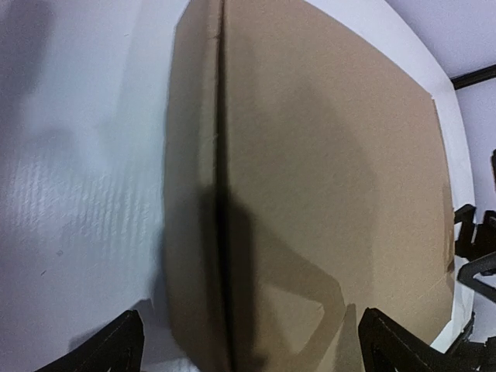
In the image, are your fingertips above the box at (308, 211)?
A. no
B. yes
A. no
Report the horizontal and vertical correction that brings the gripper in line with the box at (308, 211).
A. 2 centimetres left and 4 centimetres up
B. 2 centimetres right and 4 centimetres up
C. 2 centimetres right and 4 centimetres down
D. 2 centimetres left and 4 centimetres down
B. 2 centimetres right and 4 centimetres up
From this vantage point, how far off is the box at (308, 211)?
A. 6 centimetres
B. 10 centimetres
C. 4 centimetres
B. 10 centimetres
